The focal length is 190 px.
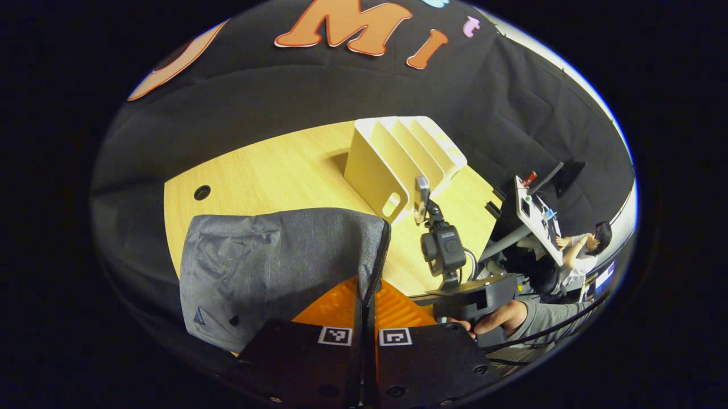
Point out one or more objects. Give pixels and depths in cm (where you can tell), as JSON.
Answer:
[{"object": "white desk", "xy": [537, 218]}, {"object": "person", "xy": [586, 250]}, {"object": "dark monitor", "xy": [570, 173]}, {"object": "pale wooden table", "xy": [273, 170], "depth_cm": 49.6}]

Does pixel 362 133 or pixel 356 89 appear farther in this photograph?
pixel 356 89

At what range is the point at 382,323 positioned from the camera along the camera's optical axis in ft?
0.260

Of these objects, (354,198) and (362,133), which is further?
(354,198)

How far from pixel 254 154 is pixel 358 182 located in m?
0.374

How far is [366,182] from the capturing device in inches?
18.37

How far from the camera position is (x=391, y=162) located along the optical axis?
463mm

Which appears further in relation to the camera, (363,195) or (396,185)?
(363,195)

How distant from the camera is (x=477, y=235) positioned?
56.0 centimetres

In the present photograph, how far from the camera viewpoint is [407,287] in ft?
1.281

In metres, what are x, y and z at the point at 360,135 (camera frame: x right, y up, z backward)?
(-0.003, 0.195, -0.397)

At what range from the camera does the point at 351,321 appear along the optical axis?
0.080m

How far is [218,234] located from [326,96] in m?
0.598

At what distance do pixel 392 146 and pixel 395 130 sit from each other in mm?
119

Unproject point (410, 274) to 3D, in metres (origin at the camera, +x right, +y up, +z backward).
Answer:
(0.121, -0.186, -0.413)

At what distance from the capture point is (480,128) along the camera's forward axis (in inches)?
34.42

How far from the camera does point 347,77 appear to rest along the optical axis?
485 mm

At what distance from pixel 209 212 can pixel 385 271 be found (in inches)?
19.21
